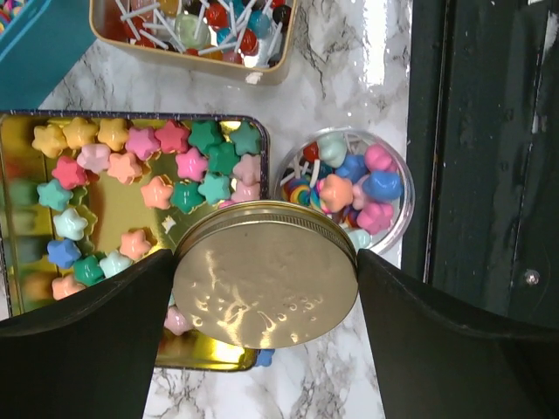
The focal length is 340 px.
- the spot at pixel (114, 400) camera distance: 3.7 inches
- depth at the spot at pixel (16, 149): 8.8 inches
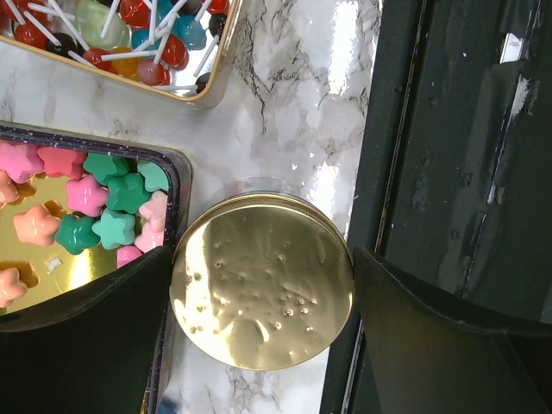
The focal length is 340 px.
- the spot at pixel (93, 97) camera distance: 7.4 inches
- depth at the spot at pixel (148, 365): 4.7 inches
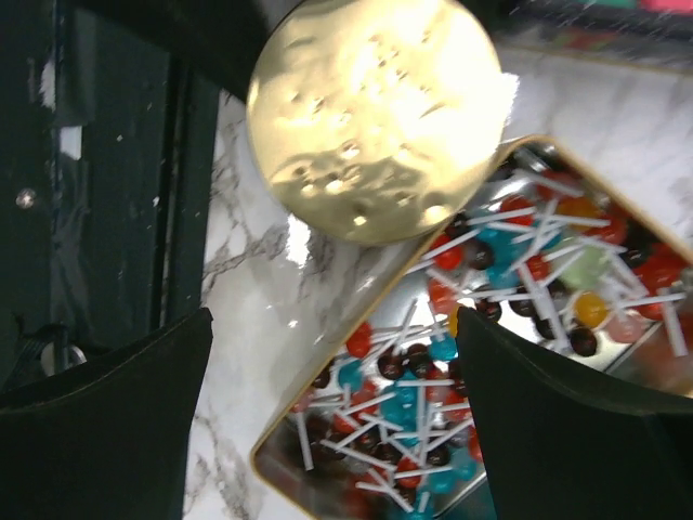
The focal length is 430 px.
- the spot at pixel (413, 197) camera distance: 5.4 inches
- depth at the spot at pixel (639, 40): 5.7 inches
